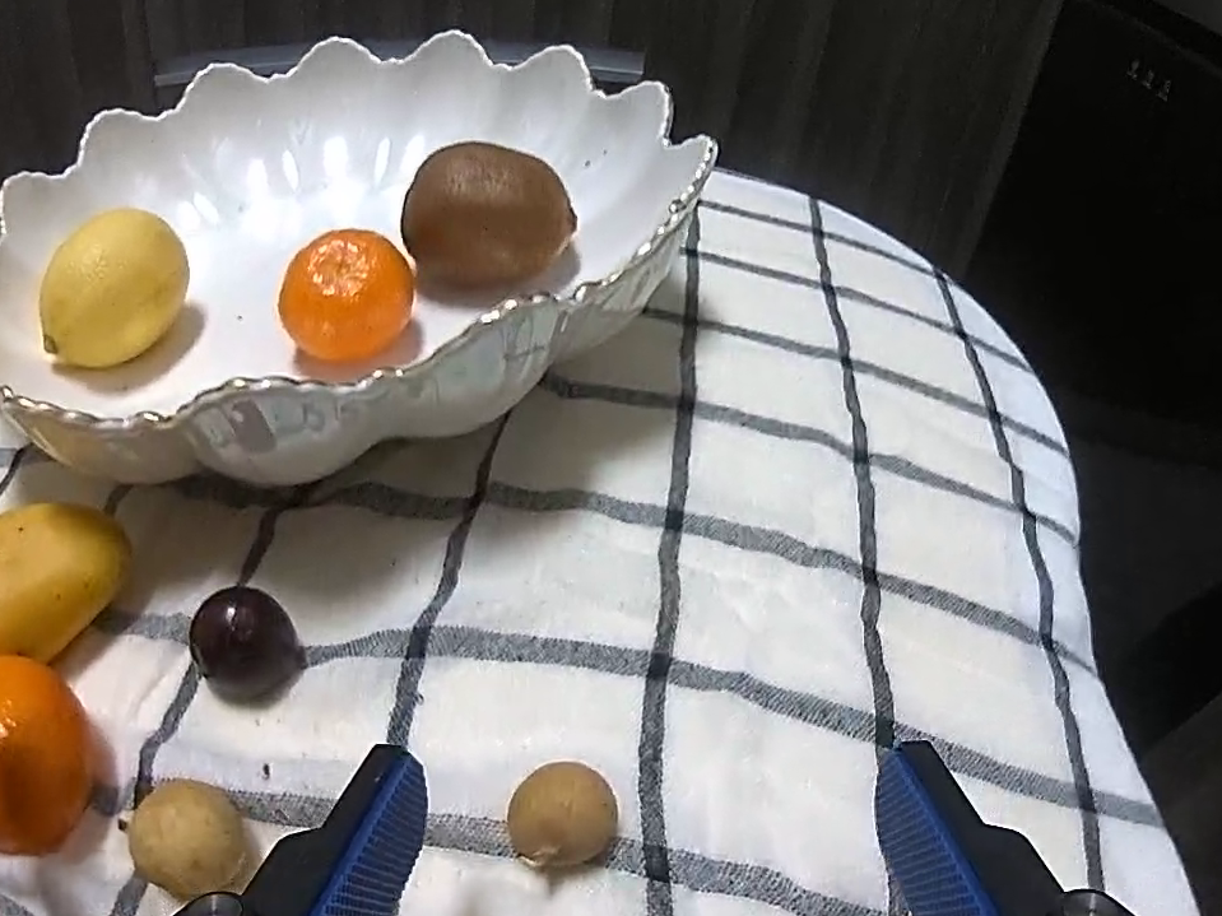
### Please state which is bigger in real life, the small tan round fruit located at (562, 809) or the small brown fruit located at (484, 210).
small brown fruit

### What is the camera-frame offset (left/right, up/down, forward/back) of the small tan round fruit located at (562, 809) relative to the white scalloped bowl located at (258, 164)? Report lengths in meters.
0.171 right, 0.238 down, 0.160 back

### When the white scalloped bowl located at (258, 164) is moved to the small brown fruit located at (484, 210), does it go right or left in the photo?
right

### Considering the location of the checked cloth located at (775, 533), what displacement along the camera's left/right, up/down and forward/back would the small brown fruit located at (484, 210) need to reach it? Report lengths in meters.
0.095 right, 0.112 down, 0.017 back

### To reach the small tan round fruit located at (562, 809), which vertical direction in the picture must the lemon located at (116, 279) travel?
down

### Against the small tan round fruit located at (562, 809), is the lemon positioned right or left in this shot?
left

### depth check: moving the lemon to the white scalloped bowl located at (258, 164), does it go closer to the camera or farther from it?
farther

